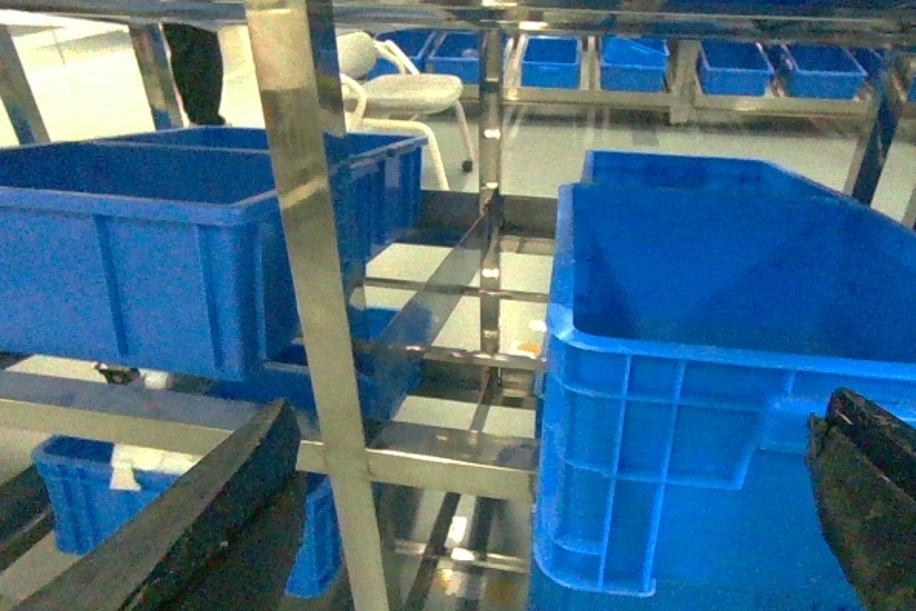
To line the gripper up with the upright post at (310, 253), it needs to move 14cm left.
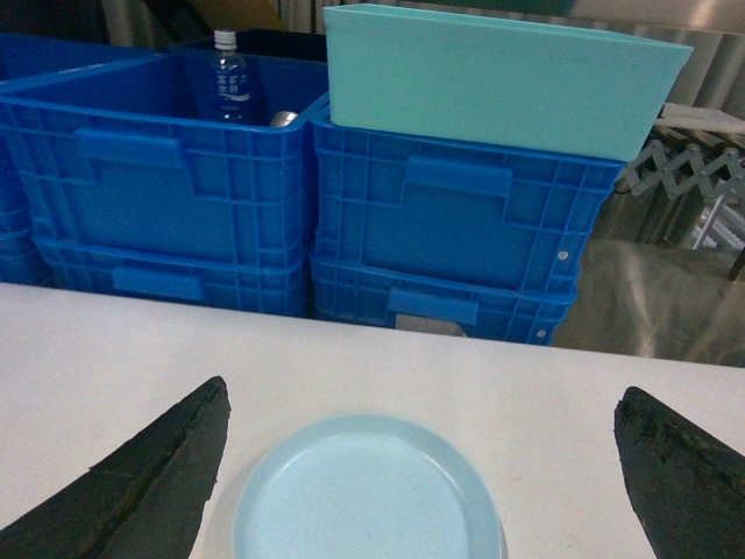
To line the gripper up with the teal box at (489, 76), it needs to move 8cm right.
